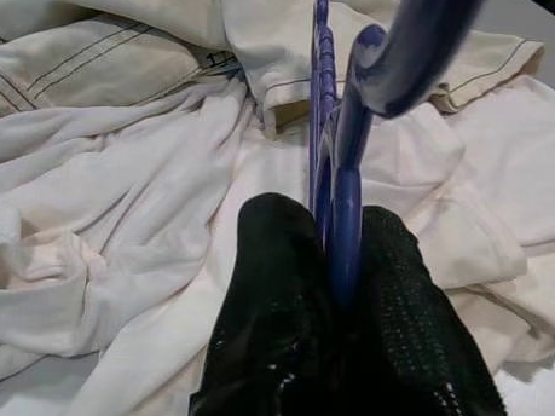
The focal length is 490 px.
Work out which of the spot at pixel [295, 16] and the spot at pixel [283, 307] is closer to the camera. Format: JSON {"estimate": "spot at pixel [283, 307]"}
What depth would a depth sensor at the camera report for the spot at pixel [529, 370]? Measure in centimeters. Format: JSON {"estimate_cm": 19.1}
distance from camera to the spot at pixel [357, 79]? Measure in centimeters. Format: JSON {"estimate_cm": 6.1}
